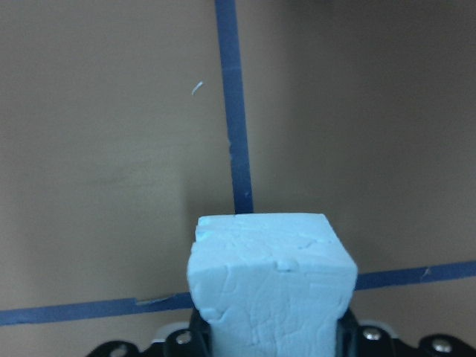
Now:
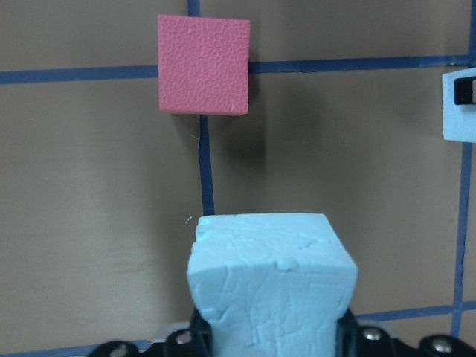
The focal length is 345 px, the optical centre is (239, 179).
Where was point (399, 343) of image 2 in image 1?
on the gripper
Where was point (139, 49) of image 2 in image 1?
out of view
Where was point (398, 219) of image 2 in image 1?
out of view
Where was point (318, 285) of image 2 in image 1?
moved
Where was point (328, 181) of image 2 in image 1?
[441, 18]
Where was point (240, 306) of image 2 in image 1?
moved
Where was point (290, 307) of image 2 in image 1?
moved
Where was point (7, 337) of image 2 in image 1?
out of view
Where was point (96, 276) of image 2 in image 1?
[48, 192]
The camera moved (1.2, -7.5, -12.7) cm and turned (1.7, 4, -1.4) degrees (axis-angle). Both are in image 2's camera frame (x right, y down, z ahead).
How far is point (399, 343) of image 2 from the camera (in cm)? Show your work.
Same point in image 1: it moves with the camera, so can't triangulate
Depth by eye ≈ 10.8 cm
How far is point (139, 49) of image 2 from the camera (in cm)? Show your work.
Same point in image 1: out of view, so can't triangulate
Depth by eye ≈ 27.5 cm
